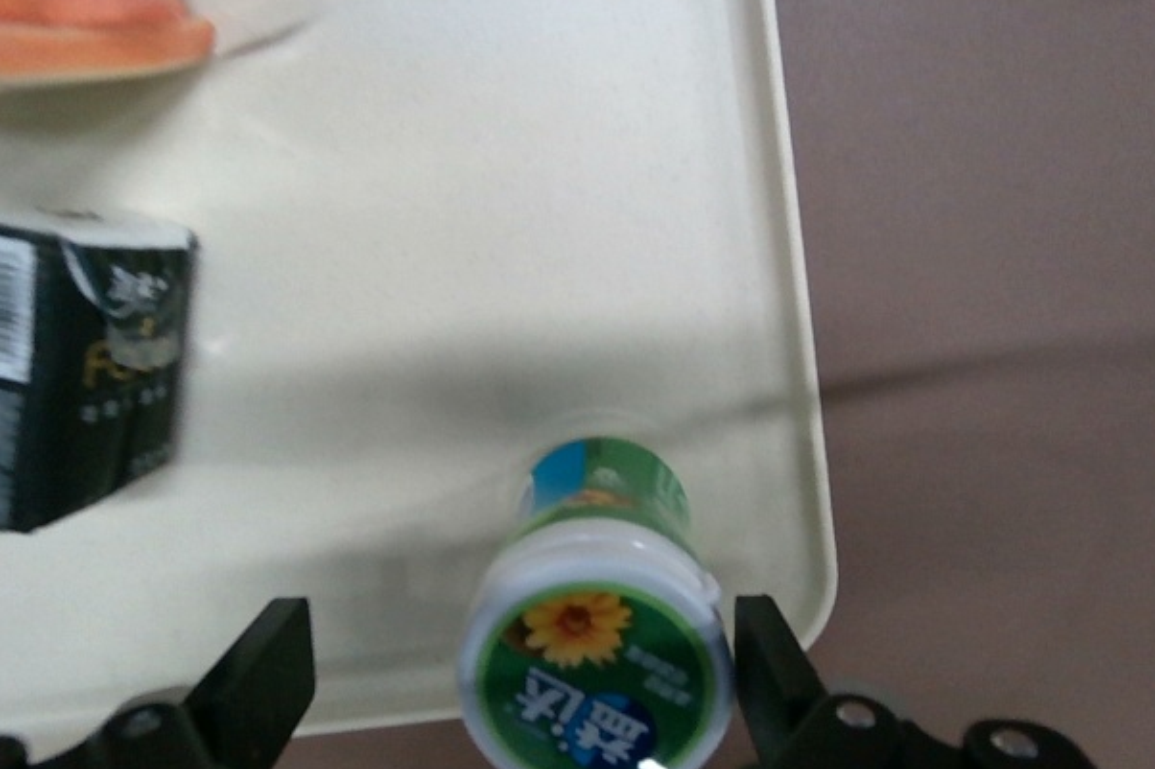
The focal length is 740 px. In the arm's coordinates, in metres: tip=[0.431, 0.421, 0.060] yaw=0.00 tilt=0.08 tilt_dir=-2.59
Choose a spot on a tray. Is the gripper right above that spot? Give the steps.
Tray: pixel (488, 202)
Spot straight below the gripper: (529, 605)
Offset right in the picture ~ -0.018 m
Offset up in the picture ~ 0.085 m
Picture right, in the arm's axes = (cos(yaw), sin(yaw)) = (cos(0.00), sin(0.00)) = (1.000, 0.000)
Picture up, in the arm's axes = (-sin(yaw), cos(yaw)) = (0.000, 1.000)
Move = offset right * picture right + offset up * picture up = -0.018 * (1.000, 0.000) + 0.085 * (0.000, 1.000) = (-0.018, 0.085) m
Target = tip + move = (0.431, 0.421) + (-0.018, 0.085) = (0.413, 0.506) m
Distance to move = sqrt((-0.018)**2 + 0.085**2) = 0.087 m
Lined up (within 0.02 m)? 0.087 >= 0.02, so no
